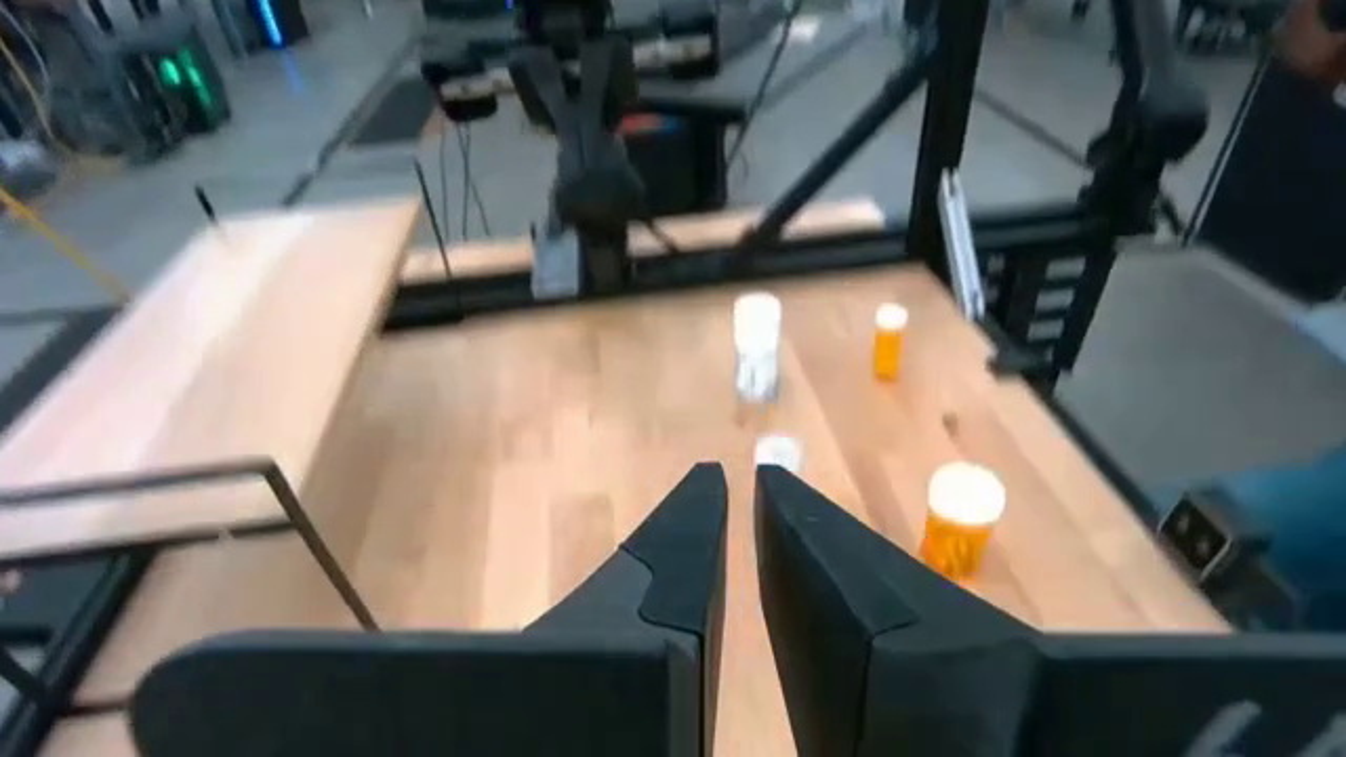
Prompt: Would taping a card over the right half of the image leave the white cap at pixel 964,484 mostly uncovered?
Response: no

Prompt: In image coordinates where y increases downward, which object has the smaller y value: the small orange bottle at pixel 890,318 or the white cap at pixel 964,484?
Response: the small orange bottle

